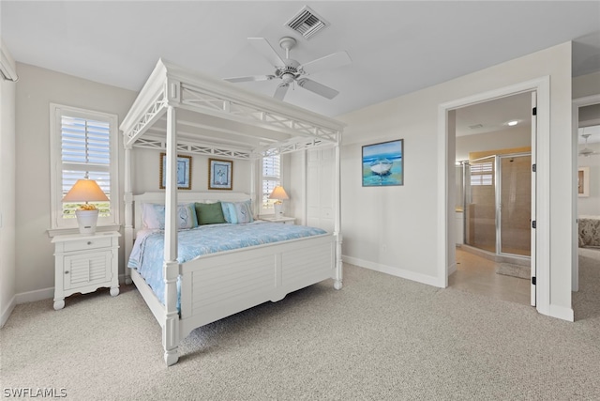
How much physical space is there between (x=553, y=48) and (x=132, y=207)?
5.41 metres

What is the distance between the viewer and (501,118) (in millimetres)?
4766

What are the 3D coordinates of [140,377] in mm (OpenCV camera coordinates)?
(-1108, 1228, 1739)

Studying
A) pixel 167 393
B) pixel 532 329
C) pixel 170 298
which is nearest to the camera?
pixel 167 393

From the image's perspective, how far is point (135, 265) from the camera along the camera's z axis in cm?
303

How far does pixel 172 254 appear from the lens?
1988 mm

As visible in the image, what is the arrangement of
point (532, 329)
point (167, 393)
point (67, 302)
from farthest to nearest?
1. point (67, 302)
2. point (532, 329)
3. point (167, 393)

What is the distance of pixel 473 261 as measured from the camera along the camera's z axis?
4.87 metres

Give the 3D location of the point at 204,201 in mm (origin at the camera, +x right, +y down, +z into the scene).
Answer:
(-1609, 16, 4242)

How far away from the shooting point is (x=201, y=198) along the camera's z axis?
423 centimetres

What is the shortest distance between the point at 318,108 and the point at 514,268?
4.44m

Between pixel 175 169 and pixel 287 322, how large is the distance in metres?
1.78

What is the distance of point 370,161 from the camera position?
4.30 metres

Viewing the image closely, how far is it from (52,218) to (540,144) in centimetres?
569

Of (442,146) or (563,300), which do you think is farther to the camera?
(442,146)

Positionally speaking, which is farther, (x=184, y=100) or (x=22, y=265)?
(x=22, y=265)

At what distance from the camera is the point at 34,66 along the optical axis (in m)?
2.96

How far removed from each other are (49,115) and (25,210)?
118cm

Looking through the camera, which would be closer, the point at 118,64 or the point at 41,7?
the point at 41,7

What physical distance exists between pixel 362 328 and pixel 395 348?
0.37 metres

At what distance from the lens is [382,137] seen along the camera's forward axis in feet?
13.7

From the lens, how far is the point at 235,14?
2133mm

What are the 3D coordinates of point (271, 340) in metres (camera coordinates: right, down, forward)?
(-0.25, 1.23, 2.20)
